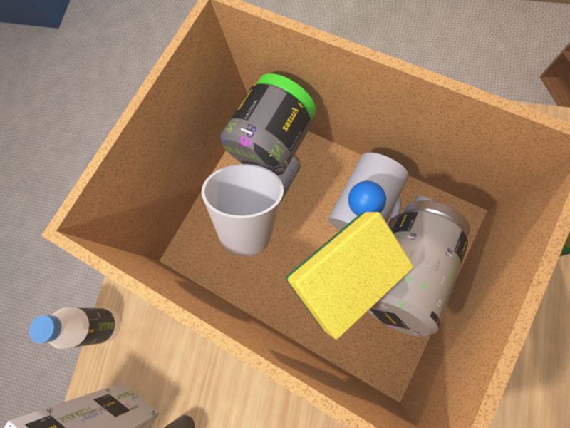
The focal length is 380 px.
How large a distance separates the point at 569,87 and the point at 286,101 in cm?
135.9

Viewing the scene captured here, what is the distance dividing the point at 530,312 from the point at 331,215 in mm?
238

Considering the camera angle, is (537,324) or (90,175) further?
(537,324)

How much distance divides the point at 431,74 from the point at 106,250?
36.5cm

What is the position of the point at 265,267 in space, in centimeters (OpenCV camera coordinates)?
(-2.8, 7.6, 53.8)

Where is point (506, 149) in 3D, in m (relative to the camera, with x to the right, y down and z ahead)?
(0.220, -0.064, 0.376)

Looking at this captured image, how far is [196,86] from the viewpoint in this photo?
0.446 m

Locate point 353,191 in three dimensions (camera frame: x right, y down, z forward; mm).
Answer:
(76, -25, 423)

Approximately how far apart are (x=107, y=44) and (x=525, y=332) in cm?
181.7

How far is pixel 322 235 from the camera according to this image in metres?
0.540

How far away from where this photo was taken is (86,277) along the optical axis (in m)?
1.362

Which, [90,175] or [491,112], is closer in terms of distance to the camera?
[491,112]

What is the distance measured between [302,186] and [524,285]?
0.323 m

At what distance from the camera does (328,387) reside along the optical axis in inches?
12.80

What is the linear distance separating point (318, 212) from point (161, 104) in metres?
0.258

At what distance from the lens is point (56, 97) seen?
157.7 cm

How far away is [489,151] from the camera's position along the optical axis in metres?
0.394

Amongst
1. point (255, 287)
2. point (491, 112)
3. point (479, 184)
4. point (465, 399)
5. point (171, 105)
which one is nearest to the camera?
point (465, 399)

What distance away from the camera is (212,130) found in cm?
52.7

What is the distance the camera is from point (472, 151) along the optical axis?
410 millimetres

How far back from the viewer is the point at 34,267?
4.582ft

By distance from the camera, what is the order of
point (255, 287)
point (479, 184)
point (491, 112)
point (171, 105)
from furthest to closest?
point (255, 287) → point (479, 184) → point (171, 105) → point (491, 112)
